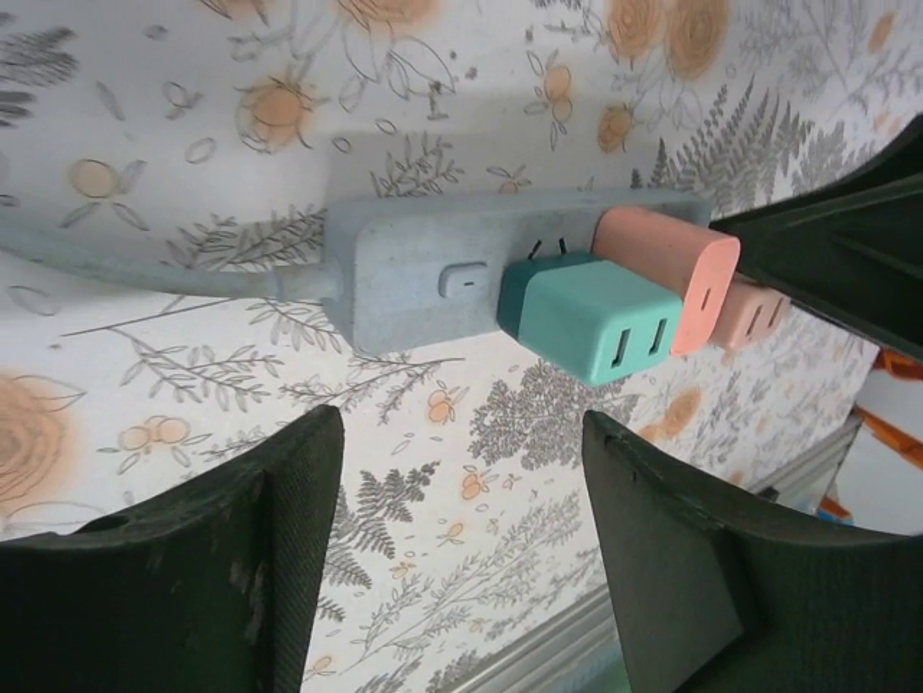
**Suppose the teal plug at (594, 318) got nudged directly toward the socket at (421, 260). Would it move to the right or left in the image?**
left

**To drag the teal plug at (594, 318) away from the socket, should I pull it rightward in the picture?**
yes

